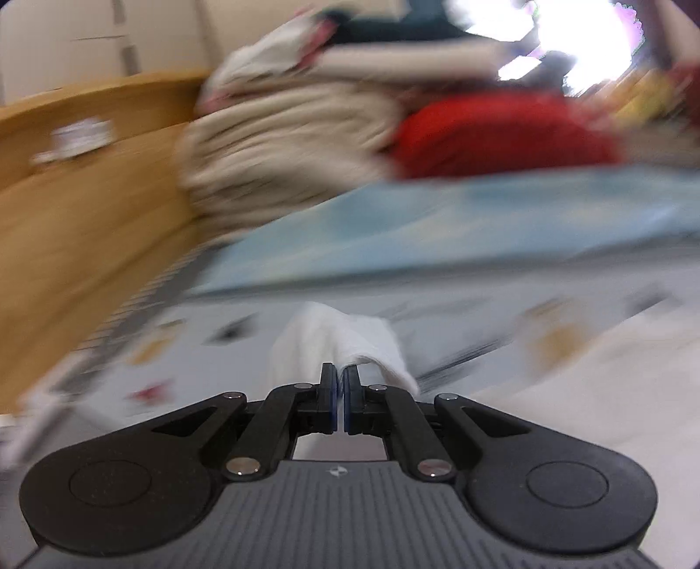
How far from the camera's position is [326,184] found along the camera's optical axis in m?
0.71

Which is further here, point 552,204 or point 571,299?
point 552,204

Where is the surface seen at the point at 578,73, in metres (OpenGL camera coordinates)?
(0.652, 0.624, -0.578)

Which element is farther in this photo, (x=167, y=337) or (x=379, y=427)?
(x=167, y=337)

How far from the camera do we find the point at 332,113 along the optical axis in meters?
0.69

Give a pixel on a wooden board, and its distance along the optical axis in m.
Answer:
[88, 197], 0.585 m

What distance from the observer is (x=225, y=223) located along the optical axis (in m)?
0.87

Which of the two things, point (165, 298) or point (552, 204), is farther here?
point (165, 298)

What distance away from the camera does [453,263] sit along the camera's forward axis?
1.793 feet

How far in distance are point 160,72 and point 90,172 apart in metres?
0.43

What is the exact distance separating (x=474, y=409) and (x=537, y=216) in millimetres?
628

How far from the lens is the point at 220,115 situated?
0.73 metres

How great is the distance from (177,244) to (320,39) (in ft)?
2.32

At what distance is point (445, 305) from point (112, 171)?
2.766 feet

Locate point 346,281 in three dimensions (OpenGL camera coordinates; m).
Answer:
(-0.001, 0.025, -0.604)

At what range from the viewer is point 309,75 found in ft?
2.24

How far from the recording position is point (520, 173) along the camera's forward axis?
0.60 m

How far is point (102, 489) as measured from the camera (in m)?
0.04
